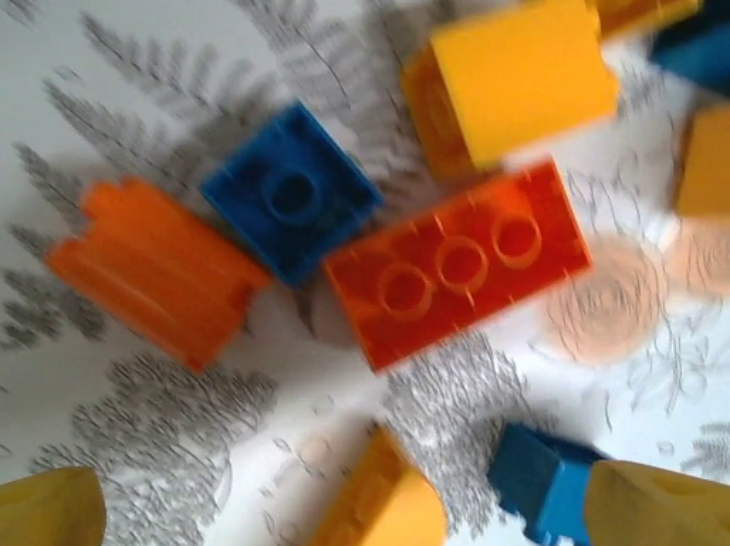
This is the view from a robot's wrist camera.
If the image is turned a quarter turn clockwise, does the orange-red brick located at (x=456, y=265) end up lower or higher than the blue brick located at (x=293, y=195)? lower
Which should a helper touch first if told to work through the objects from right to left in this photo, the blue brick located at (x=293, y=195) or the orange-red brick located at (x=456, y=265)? the orange-red brick
